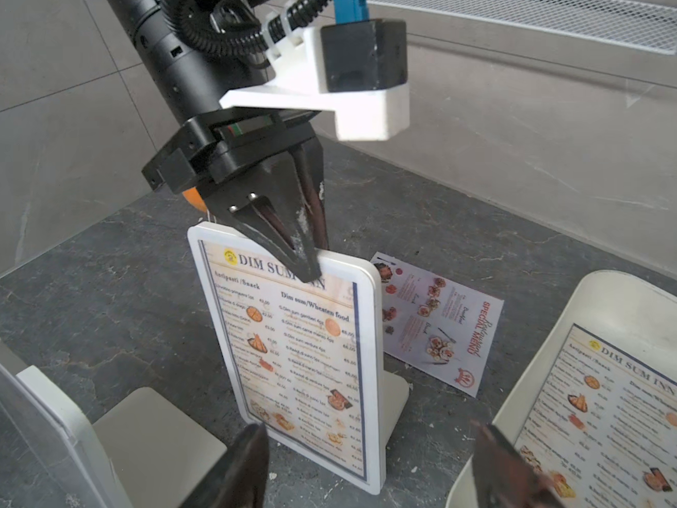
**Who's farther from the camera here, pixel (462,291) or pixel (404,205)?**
Pixel (404,205)

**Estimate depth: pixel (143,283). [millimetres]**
553 mm

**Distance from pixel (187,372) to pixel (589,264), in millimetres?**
575 mm

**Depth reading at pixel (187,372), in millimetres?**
450 mm

